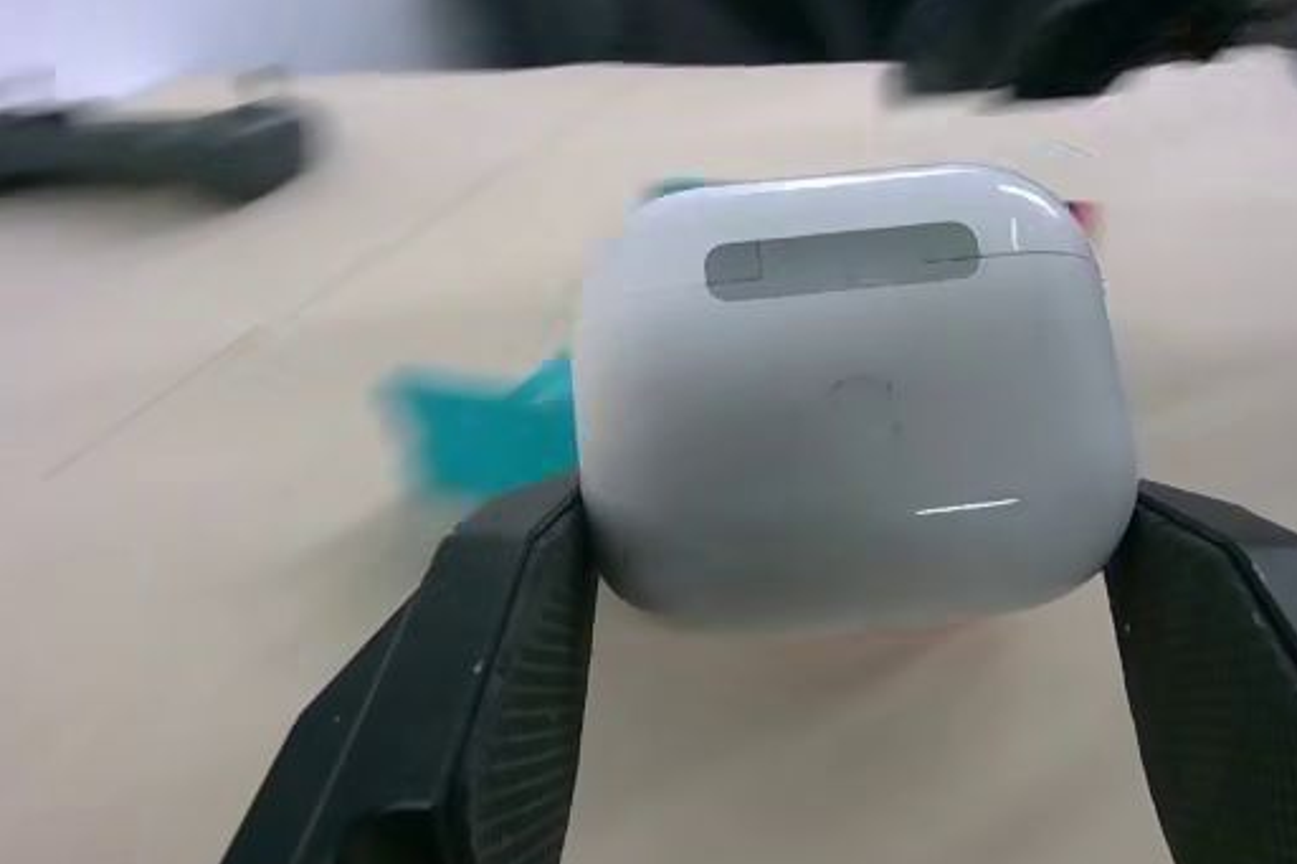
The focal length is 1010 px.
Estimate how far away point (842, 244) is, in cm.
8.9
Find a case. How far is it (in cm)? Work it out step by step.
Position in the image: (849, 376)
Opposite edges: (575, 426), (1120, 380)
Apparent size = √((1120 - 575)² + (426 - 380)²) = 547 px
True size ≈ 5.0 cm
Distance = focal length × true size / apparent size = 1010 × 5.0 / 547 = 9.2 cm
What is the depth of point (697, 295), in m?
0.088
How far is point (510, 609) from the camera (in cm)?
7.1
